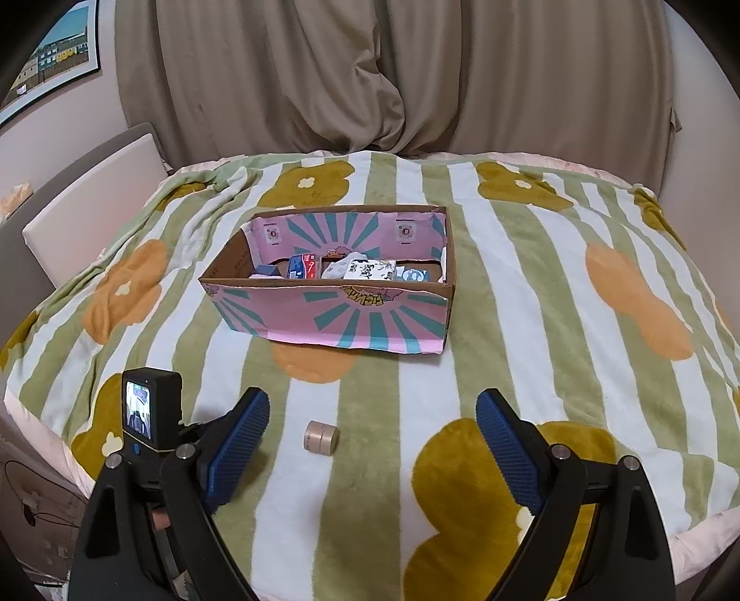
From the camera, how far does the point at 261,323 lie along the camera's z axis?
0.35 metres

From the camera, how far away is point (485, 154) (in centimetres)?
78.6

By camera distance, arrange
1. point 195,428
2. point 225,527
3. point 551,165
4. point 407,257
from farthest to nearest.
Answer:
1. point 551,165
2. point 407,257
3. point 195,428
4. point 225,527

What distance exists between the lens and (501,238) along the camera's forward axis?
1.432 ft

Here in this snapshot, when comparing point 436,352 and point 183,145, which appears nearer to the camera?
point 436,352

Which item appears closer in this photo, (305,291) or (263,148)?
(305,291)

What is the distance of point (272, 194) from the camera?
664mm

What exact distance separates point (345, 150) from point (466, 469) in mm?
931

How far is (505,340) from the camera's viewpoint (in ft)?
1.08

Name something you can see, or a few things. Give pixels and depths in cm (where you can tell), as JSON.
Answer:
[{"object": "white headboard panel", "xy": [93, 194]}, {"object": "box", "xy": [324, 319], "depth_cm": 31.6}]

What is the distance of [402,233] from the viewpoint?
1.289ft

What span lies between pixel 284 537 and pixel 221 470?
215mm

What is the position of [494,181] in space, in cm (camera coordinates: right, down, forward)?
(29.8, -32.3, 58.6)

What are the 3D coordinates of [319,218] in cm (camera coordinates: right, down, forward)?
(-7.8, -14.5, 40.8)

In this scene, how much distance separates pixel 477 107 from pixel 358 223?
0.73 m

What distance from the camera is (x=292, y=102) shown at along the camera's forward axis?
0.71 meters

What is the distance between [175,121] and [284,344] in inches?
47.07

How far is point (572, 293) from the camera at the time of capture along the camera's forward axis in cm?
33.9
